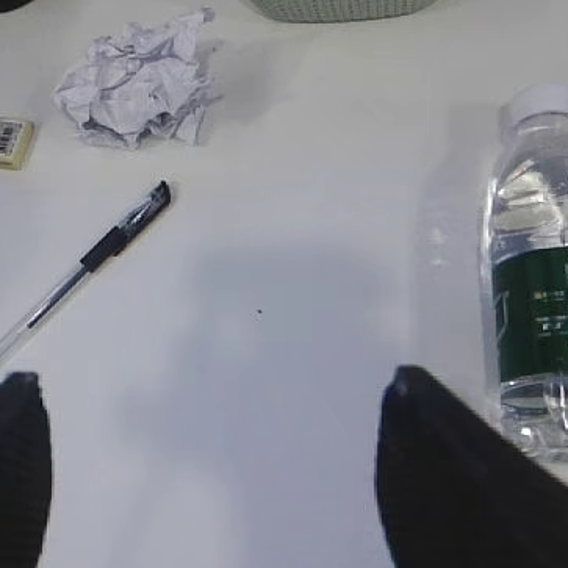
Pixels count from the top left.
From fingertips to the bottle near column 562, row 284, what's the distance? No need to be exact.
0.25 meters
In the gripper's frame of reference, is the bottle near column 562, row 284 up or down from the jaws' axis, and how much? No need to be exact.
down: 0.08 meters
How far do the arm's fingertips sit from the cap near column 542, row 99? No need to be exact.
0.32 meters
